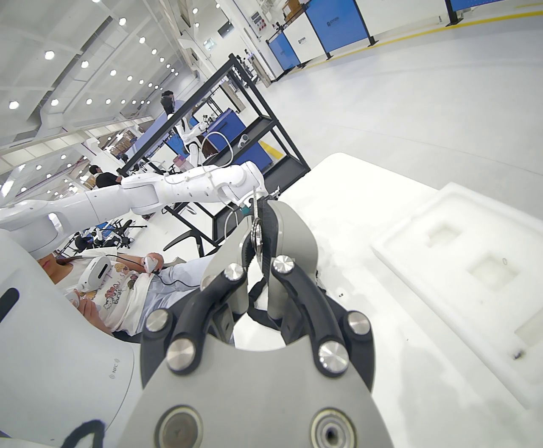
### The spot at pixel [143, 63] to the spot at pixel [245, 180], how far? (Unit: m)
7.14 metres

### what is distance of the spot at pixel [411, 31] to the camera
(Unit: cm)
241 centimetres

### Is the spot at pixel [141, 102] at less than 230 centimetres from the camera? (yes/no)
No

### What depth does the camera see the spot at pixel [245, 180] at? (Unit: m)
0.50 metres

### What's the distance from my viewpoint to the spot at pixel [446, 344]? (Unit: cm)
28 centimetres

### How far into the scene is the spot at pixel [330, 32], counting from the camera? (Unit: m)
3.47 metres

